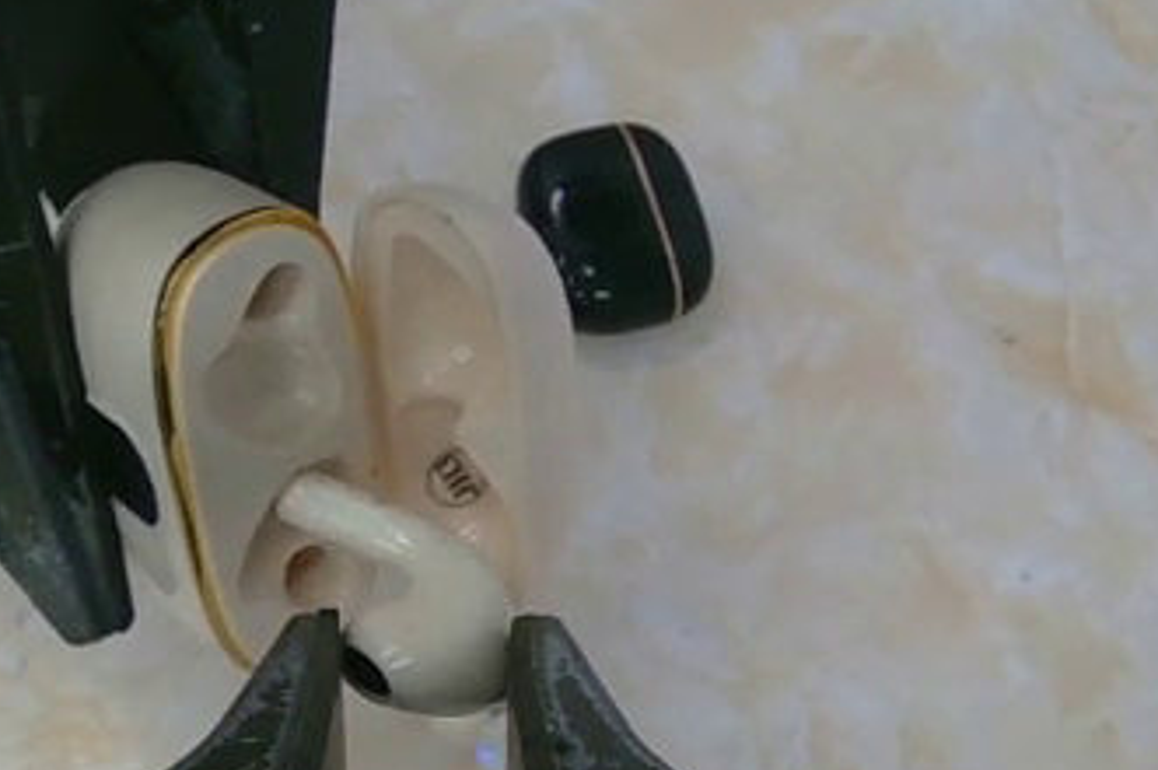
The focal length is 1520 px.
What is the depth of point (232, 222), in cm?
13.8
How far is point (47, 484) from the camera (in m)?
0.154
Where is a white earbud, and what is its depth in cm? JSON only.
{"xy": [428, 635], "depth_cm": 14.1}
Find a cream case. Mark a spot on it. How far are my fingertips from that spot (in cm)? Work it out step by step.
Where the fingertips would meet: pixel (436, 647), depth ≈ 14.9 cm
Cream case: pixel (337, 393), depth ≈ 15.2 cm
Ahead = object depth - fingertip depth = 15.2 - 14.9 = 0.3 cm
Right of the fingertips ≈ -1.0 cm
Down from the fingertips ≈ -2.5 cm
Total distance = sqrt(ahead^2 + right^2 + down^2) = sqrt(0.3^2 + (-1.0)^2 + (-2.5)^2) = 2.7 cm
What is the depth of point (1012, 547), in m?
0.389
